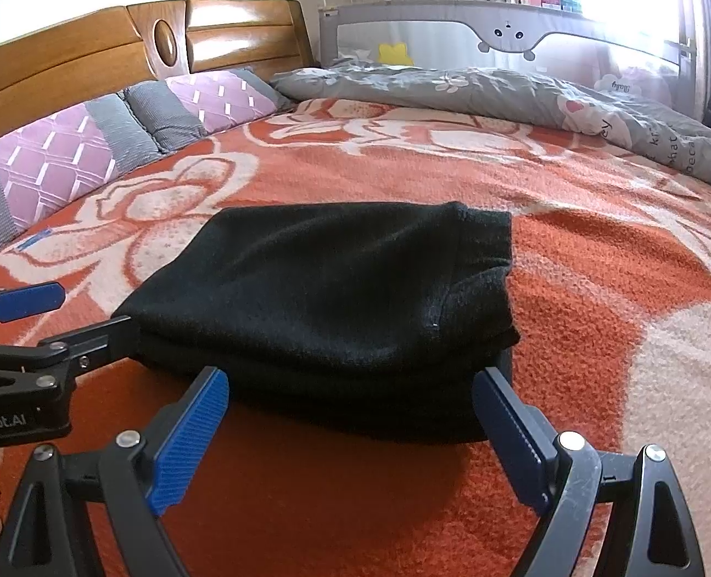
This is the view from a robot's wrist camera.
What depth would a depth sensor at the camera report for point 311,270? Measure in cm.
The distance from the camera to point 311,270 is 18.8 centimetres.
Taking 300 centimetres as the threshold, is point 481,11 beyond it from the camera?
no
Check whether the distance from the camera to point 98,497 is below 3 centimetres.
no
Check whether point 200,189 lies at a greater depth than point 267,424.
yes
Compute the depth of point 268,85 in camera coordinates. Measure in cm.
Point 268,85 is at a depth of 114.7 centimetres.
